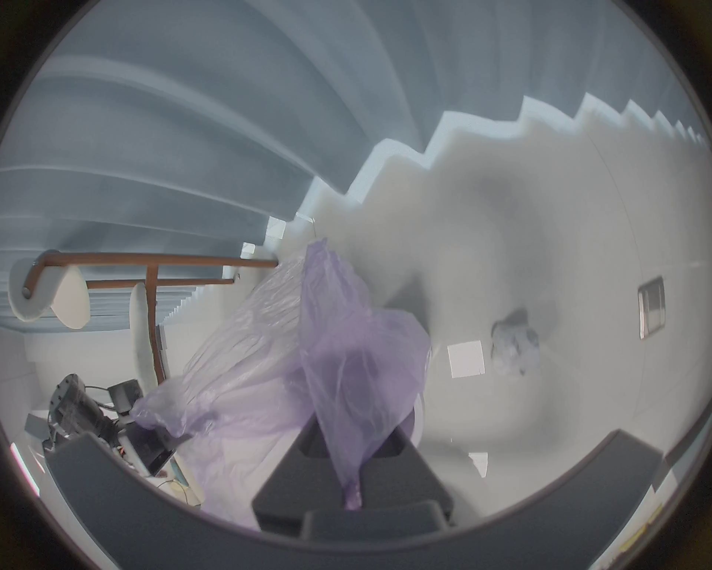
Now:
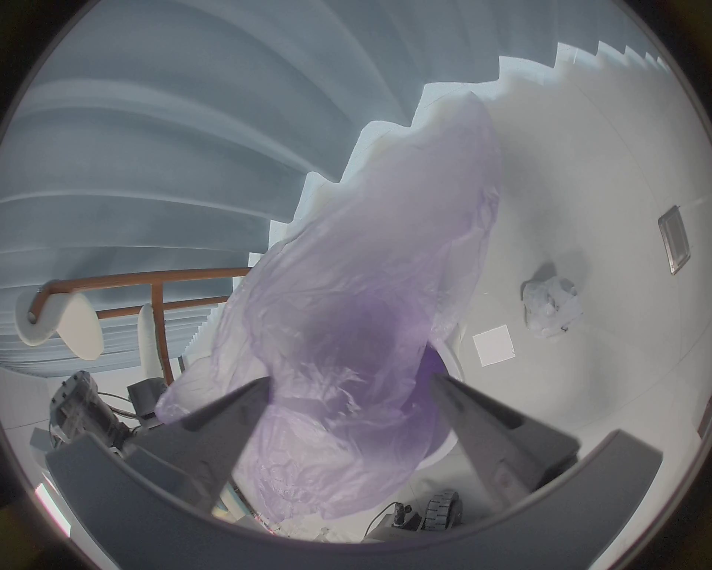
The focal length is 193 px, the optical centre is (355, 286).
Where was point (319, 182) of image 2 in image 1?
[324, 190]
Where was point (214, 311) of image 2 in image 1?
[199, 289]
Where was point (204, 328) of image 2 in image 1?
[187, 303]
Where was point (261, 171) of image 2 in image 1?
[269, 170]
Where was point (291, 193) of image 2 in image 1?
[295, 193]
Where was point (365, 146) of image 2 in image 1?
[375, 162]
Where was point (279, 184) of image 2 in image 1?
[284, 184]
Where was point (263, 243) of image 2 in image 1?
[259, 236]
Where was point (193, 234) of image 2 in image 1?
[192, 221]
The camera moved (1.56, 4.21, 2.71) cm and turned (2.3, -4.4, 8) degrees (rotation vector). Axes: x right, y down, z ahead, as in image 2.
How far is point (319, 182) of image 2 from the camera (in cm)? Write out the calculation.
Match in image 1: (324, 190)
Lens distortion: too large to triangulate
Depth by eye ≈ 46.2 cm
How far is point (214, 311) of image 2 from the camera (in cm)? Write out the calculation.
Match in image 1: (199, 289)
Lens distortion: too large to triangulate
Depth by eye ≈ 103.7 cm
